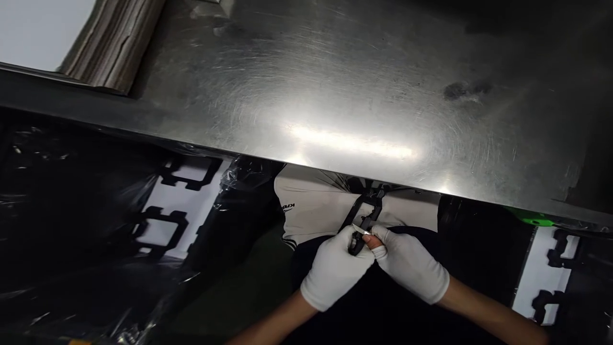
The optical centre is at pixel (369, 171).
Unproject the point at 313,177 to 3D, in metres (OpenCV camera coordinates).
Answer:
(-0.136, 0.020, 0.380)

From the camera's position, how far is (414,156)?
24.4 centimetres

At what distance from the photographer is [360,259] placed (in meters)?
0.230

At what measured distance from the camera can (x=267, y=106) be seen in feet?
0.720

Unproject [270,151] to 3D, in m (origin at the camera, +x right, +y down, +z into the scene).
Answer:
(-0.137, -0.036, 0.217)

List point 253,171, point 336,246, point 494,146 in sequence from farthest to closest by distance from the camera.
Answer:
1. point 253,171
2. point 494,146
3. point 336,246

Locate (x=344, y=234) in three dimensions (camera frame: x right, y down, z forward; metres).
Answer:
(-0.041, 0.140, 0.263)

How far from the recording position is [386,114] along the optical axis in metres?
0.241

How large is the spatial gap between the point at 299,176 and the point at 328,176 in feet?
0.228

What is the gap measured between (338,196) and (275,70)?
0.317 meters

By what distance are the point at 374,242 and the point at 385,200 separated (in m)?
0.154

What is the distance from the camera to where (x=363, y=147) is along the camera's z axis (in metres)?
0.234

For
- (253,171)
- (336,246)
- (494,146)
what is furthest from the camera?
(253,171)

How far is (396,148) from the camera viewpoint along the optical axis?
0.240 meters

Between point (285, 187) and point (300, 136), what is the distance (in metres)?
0.211

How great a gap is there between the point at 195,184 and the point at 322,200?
0.493 meters

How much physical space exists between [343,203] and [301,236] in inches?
5.32

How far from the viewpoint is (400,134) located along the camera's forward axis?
0.243m

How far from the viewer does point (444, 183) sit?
253 mm

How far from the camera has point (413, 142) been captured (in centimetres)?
24.6

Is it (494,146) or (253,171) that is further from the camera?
(253,171)
